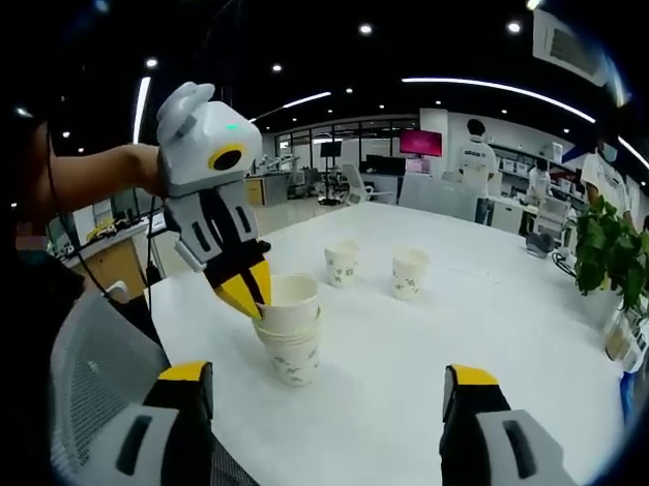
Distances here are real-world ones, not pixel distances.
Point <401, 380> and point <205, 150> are 0.3 meters apart.
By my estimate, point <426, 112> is 4.0 meters from the camera.
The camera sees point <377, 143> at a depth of 5.3 meters.
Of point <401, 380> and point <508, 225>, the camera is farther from point <508, 225>.
